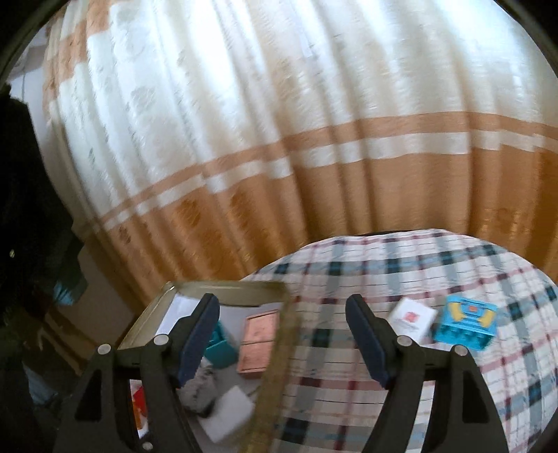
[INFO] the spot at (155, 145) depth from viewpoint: 42.9 cm
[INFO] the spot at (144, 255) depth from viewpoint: 72.0 cm
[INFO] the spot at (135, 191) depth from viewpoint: 52.5 cm
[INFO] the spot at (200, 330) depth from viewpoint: 8.5 cm
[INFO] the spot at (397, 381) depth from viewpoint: 5.0 cm
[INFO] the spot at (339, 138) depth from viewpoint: 31.0 cm
